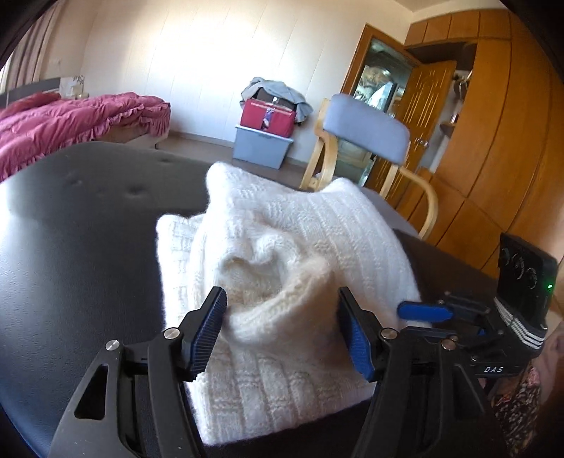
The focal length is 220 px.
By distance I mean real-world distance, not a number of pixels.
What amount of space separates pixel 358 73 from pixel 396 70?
2.489ft

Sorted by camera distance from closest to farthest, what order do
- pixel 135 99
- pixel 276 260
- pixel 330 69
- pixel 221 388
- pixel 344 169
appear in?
pixel 221 388
pixel 276 260
pixel 135 99
pixel 330 69
pixel 344 169

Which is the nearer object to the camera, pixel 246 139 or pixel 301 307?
pixel 301 307

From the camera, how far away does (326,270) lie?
0.112 m

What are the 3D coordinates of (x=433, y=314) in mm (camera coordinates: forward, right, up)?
(154, 144, -74)

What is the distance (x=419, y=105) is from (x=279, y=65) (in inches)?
63.83

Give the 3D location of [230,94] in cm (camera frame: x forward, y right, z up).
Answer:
(199.1, -53.0, 156.1)

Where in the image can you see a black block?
(527,278)

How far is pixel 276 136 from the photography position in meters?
1.895

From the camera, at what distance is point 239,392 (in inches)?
3.61

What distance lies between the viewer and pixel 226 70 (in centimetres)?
182.4

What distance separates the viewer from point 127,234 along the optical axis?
0.190 meters

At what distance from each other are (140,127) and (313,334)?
5.456 feet

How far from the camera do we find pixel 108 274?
146 mm

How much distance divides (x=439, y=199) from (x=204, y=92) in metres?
2.487

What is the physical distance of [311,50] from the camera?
67.58 inches

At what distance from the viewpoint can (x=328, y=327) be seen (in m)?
0.109

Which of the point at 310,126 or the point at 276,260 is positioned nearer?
the point at 276,260
